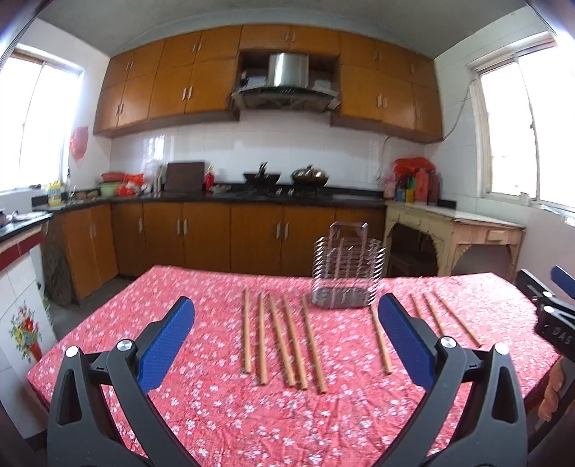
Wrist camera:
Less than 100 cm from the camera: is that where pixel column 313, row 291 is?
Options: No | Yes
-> Yes
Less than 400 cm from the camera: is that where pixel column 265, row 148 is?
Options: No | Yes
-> Yes
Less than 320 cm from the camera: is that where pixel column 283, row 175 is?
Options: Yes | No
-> Yes
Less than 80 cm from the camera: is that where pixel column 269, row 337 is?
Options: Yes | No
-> Yes
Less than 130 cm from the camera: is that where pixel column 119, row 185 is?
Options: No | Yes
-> No
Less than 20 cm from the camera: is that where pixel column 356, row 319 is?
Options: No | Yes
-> No
